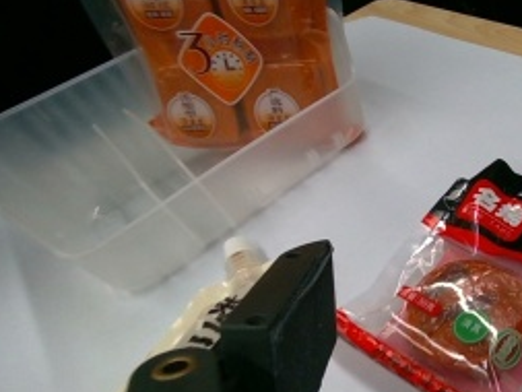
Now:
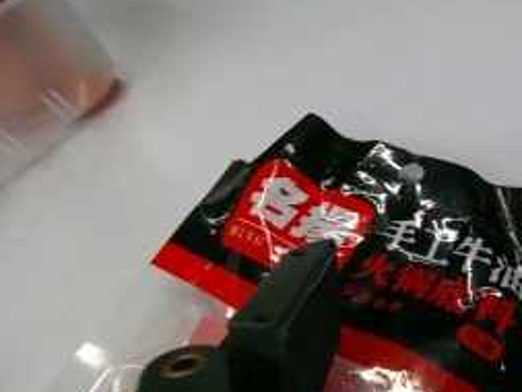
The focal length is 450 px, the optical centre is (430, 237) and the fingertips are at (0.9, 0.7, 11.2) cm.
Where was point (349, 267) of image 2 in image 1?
out of view
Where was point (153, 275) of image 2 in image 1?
[422, 227]
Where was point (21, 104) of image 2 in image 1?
[323, 137]
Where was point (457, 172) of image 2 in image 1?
out of view
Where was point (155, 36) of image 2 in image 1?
[380, 105]
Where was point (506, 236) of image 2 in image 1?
out of view
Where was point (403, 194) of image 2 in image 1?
out of view
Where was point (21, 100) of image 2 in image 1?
[324, 135]
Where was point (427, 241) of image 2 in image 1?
out of view
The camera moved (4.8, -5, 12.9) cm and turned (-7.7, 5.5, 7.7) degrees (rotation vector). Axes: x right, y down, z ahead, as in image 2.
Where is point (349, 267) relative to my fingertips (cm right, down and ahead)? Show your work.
Same point in image 1: out of view, so can't triangulate
Estimated depth ~ 12.2 cm
Right of the camera = (x - centre x) * depth / focal length = (349 - 430) * 12.2 / 450 = -2.2 cm
Down from the camera = (y - centre y) * depth / focal length = (267 - 237) * 12.2 / 450 = 0.8 cm
From the fingertips = (right, down, depth) - fingertips = (-2.2, 0.8, 12.2) - (0.9, 0.7, 11.2) = (-3.1, 0.1, 1.0) cm
Between the fingers? maybe
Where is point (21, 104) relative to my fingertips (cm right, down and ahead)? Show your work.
Same point in image 1: (323, 137)
Lens distortion: small
With the camera's turn undone = (323, 137) rotated by (7.7, -5.5, -7.7) degrees = (253, 87)
Parallax in x = 253 - 21 = 232 px
Pixels from centre = 253 - 430 = -177 px
Depth = (focal length * move right - pixels from centre * move ahead) / parallax = (450 * 4.8 - (-177) * 12.9) / 232 = (2160 - (-2283.3)) / 232 = 4443.3 / 232 = 19.2 cm
Right of the camera ~ -17.6 cm
Down from the camera ~ -5.7 cm
From the fingertips = (right, down, depth) - fingertips = (-17.6, -5.7, 19.2) - (0.9, 0.7, 11.2) = (-18.5, -6.4, 8.0) cm
Between the fingers? no
